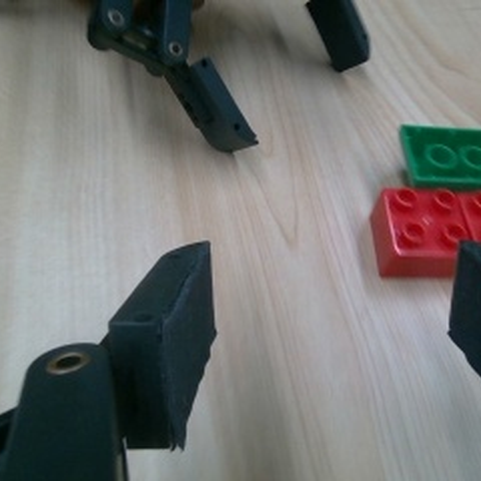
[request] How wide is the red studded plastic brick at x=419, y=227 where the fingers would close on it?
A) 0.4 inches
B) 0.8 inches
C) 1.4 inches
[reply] C)
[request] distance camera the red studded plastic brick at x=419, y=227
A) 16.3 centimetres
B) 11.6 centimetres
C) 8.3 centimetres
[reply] A)
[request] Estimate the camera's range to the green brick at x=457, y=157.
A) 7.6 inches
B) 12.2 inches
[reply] A)
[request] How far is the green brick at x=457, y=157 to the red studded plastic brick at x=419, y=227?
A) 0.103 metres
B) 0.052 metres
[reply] B)
